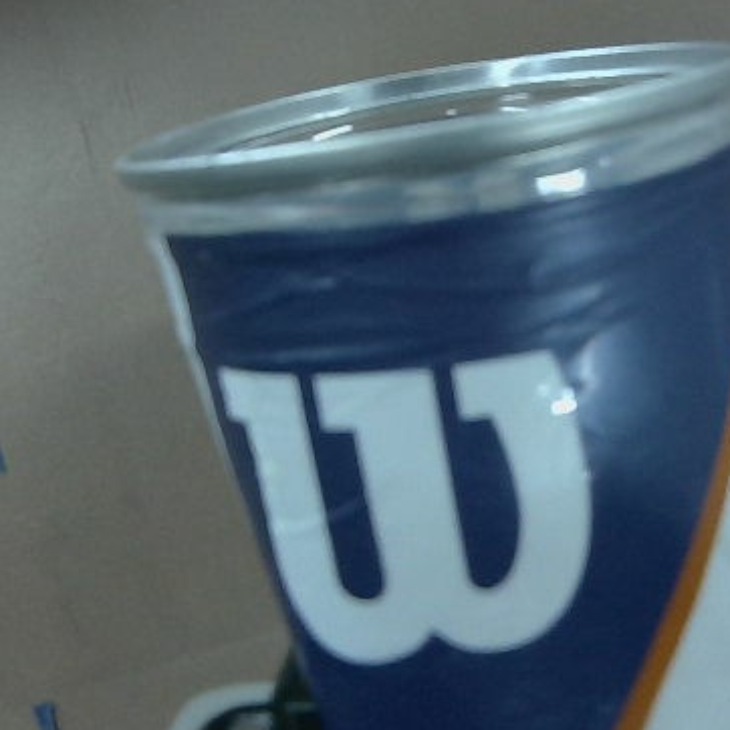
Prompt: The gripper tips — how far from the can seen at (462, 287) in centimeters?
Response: 8.6 cm

